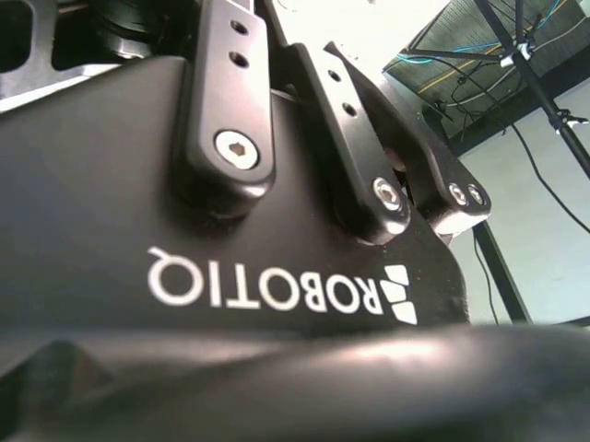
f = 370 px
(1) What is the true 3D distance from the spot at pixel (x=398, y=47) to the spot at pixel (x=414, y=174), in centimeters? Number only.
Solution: 14.7
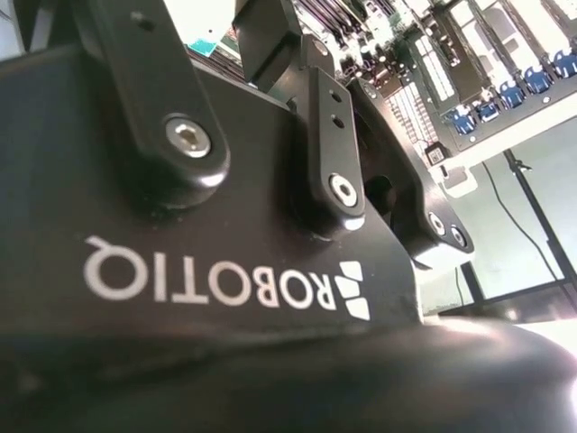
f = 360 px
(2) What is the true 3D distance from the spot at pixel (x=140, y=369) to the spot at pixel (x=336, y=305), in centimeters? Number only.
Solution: 4.2
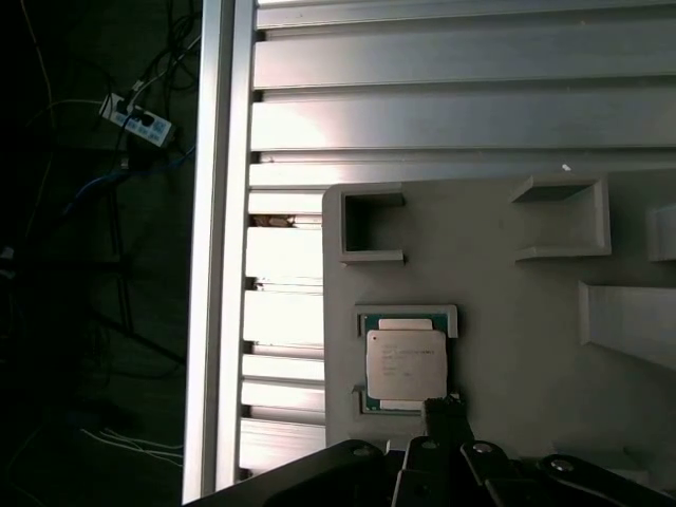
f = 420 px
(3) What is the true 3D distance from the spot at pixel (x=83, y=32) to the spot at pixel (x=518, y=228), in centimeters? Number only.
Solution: 140.8
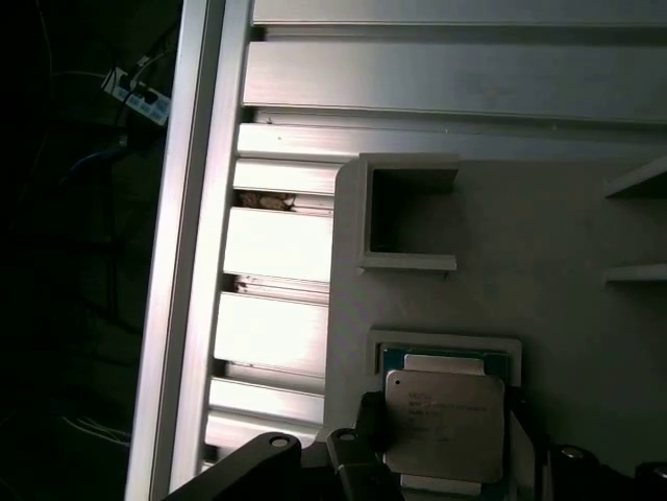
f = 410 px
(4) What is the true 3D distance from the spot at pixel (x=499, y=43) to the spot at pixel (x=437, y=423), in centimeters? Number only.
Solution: 15.6
